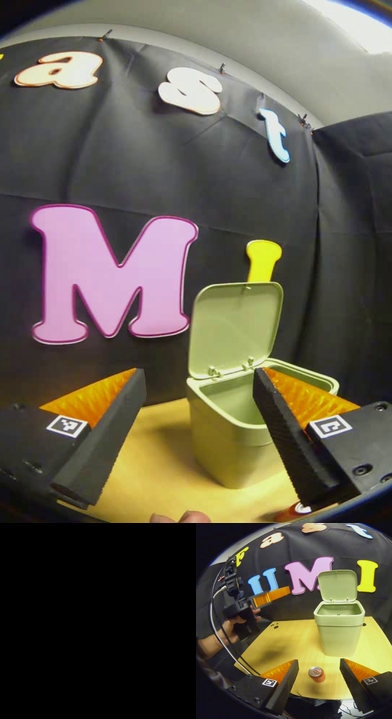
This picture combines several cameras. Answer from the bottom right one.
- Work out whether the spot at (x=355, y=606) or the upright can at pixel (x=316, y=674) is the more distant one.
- The spot at (x=355, y=606).
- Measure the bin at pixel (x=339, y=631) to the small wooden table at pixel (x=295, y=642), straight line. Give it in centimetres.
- 36.6 centimetres.
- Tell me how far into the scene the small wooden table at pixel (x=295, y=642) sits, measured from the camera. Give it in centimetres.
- 60.0 centimetres.
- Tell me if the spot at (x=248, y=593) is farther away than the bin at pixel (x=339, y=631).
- Yep.
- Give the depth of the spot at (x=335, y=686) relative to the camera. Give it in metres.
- 0.234 metres.
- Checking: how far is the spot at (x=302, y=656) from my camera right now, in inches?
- 18.2 inches.
